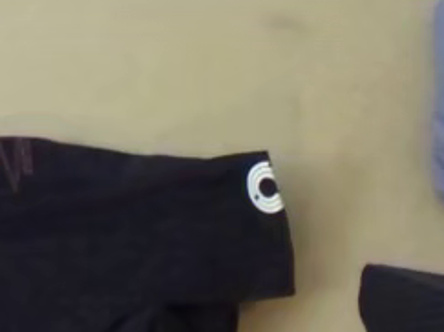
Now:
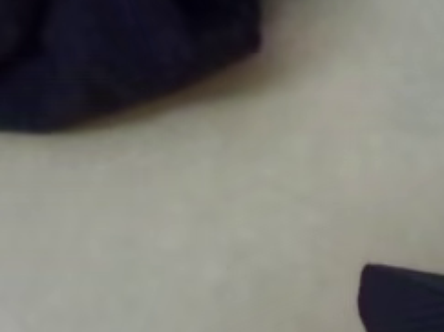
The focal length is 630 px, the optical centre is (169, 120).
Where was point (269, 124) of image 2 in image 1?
out of view
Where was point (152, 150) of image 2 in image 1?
out of view
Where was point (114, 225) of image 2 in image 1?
out of view
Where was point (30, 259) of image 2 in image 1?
out of view
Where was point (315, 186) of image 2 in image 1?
out of view
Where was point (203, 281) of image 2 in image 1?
out of view
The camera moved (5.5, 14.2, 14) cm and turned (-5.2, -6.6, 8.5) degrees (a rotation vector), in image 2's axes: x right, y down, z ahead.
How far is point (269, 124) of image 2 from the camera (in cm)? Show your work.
Same point in image 1: out of view, so can't triangulate
Depth ≈ 18.2 cm
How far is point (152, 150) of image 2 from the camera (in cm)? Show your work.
Same point in image 1: out of view, so can't triangulate
Depth ≈ 19.3 cm
